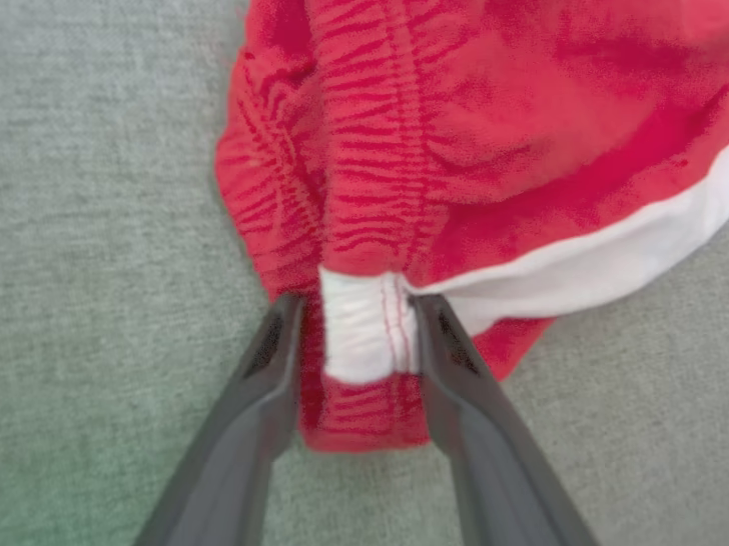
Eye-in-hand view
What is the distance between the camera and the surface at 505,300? 122 millimetres.
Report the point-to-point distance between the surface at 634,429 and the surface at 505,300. 57 millimetres.
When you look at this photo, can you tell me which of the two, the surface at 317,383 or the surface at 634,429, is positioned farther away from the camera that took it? The surface at 634,429.
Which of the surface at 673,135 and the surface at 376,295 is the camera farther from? The surface at 673,135.
